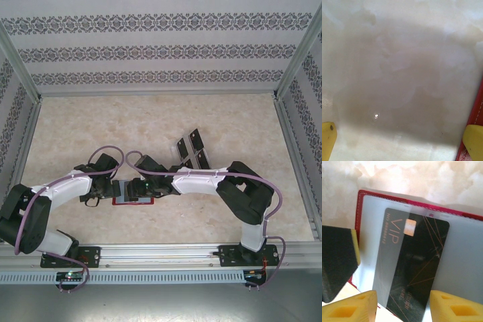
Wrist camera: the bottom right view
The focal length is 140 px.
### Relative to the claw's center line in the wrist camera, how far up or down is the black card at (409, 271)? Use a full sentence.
According to the wrist camera, the black card at (409, 271) sits relative to the claw's center line at 0.8 cm up.

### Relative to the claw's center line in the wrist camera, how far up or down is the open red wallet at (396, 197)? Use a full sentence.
According to the wrist camera, the open red wallet at (396, 197) sits relative to the claw's center line at 5.8 cm up.

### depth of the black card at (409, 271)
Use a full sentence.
In this image, the depth of the black card at (409, 271) is roughly 10.6 cm.

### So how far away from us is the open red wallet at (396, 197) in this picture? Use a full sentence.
In camera coordinates, the open red wallet at (396, 197) has a depth of 11.7 cm.

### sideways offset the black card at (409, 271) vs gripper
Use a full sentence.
For the fingers to line up with the black card at (409, 271), the hand should shift 0.5 cm to the right.

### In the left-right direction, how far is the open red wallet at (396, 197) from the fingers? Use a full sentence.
In the left-right direction, the open red wallet at (396, 197) is displaced from the claw by 0.6 cm to the left.

